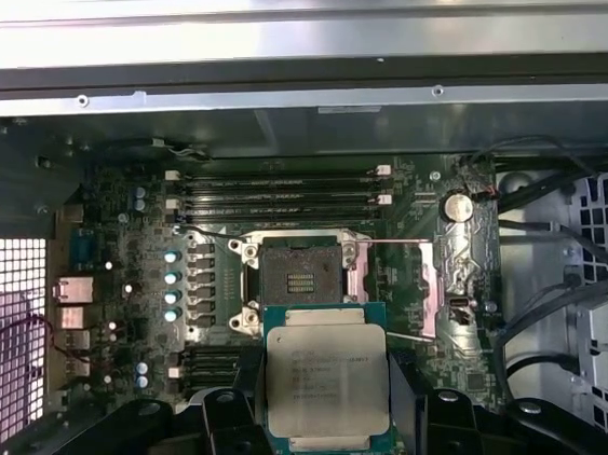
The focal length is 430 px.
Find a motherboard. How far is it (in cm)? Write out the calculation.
Position in the image: (190, 247)
Opposite edges: (58, 285), (499, 281)
Apparent size = sqrt((499 - 58)^2 + (285 - 281)^2) = 441 px
Actual size: about 30.0 cm
Distance = focal length * actual size / apparent size = 430 * 30.0 / 441 = 29.3 cm
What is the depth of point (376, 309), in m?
0.16
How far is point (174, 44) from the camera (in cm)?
34.1
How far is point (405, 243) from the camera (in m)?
0.31
